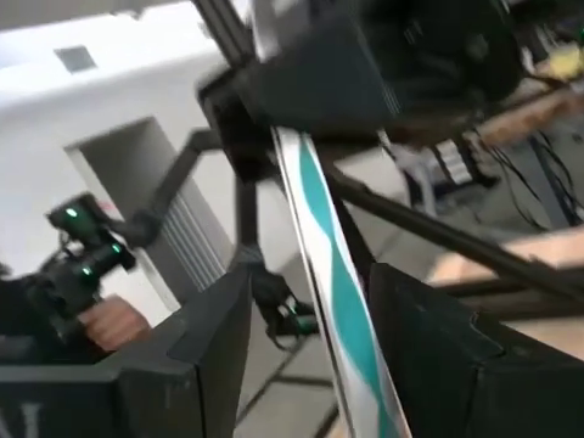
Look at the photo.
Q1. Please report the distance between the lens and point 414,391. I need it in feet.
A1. 0.3

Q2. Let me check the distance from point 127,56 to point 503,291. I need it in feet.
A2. 15.9

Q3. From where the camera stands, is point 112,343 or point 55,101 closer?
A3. point 112,343

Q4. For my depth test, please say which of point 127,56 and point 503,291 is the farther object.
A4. point 127,56

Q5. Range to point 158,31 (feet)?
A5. 15.2

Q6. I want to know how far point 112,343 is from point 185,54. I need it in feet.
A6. 16.0

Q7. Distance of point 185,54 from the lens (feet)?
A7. 15.6

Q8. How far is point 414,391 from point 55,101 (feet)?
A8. 15.9

